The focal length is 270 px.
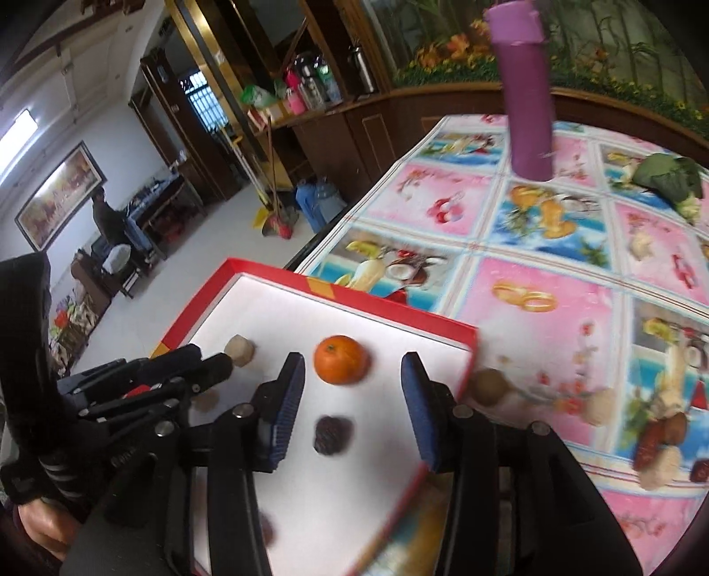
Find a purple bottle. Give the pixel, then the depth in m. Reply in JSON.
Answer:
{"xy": [528, 89], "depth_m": 0.180}

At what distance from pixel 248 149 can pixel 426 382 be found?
2.236 metres

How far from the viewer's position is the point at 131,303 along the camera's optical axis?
246.2 cm

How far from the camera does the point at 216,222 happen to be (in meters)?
2.854

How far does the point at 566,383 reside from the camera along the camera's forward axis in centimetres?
12.6

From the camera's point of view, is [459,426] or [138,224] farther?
[138,224]

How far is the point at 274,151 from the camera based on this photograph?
5.668 feet

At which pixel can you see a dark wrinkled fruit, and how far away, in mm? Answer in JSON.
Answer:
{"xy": [332, 434], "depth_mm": 143}

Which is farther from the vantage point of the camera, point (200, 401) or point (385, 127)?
point (385, 127)

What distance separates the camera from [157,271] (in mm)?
2681

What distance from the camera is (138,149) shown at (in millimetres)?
3106

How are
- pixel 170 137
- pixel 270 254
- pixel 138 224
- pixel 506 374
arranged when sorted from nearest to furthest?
pixel 506 374 → pixel 270 254 → pixel 138 224 → pixel 170 137

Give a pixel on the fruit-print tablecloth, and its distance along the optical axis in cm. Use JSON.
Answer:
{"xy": [554, 283], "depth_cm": 17.2}

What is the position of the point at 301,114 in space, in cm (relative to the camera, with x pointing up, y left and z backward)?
(106.6, 29.7, -136.7)

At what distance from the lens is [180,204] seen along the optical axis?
333.4cm

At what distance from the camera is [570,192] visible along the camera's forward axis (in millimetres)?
227

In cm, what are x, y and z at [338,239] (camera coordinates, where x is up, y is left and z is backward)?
(5.7, 1.3, -28.7)

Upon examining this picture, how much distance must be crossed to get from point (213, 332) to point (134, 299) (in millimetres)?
3285

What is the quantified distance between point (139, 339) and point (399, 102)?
8.600 feet

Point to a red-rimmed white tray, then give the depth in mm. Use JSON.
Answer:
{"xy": [327, 290], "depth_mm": 212}

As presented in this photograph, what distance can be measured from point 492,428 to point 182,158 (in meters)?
4.295

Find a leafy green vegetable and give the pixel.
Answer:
[668,178]
